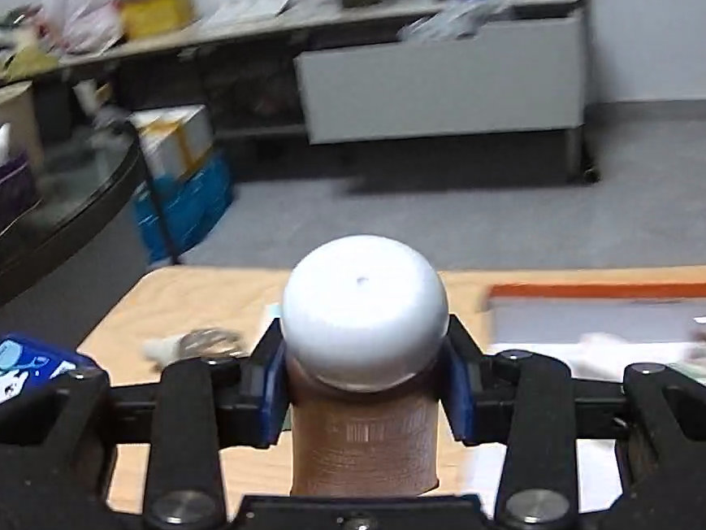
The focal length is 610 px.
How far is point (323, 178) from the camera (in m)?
1.643
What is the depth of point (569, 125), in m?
1.236
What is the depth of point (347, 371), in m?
0.100
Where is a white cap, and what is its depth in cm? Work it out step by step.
Position in the image: (363, 306)
Edge pixels: (281, 313), (447, 313)
Span in the image = 447 − 281 = 166 px
True span ≈ 2.9 cm
Distance from the camera = focal length × true span / span in the image = 610 × 2.9 / 166 = 10.7 cm
